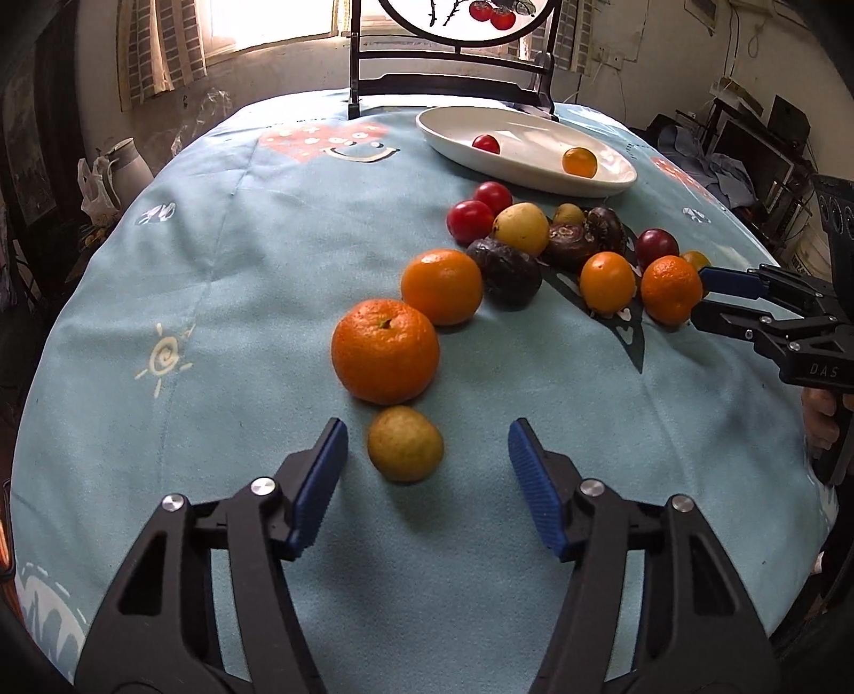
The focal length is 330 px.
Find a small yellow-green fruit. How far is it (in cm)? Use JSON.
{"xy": [406, 450], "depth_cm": 10.5}
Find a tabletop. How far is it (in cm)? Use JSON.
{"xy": [240, 256], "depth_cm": 18.5}
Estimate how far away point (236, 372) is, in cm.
13.8
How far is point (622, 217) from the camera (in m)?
0.266
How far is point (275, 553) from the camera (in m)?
0.055
